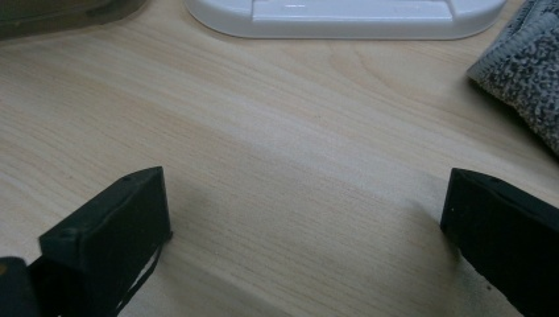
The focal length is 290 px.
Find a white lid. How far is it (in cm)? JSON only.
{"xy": [295, 19], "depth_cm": 13.2}
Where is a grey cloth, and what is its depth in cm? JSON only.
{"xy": [514, 69], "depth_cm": 9.8}
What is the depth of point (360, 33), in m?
0.14
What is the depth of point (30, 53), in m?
0.14
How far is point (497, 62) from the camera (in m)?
0.10
